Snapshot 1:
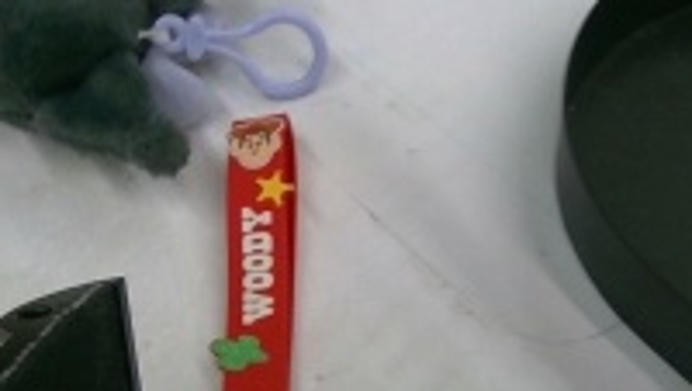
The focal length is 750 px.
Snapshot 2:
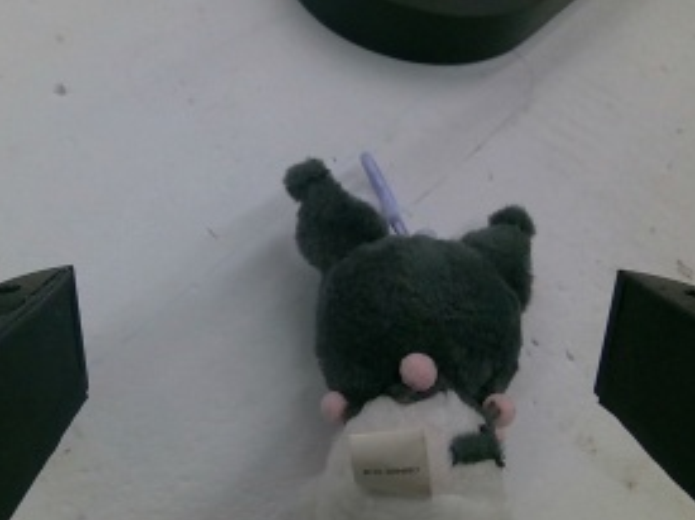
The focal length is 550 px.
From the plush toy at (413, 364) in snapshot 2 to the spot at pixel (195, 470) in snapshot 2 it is 8.2 cm.
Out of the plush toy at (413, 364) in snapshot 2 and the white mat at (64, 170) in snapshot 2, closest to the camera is the plush toy.
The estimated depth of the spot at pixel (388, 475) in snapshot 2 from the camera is 12.8 cm.
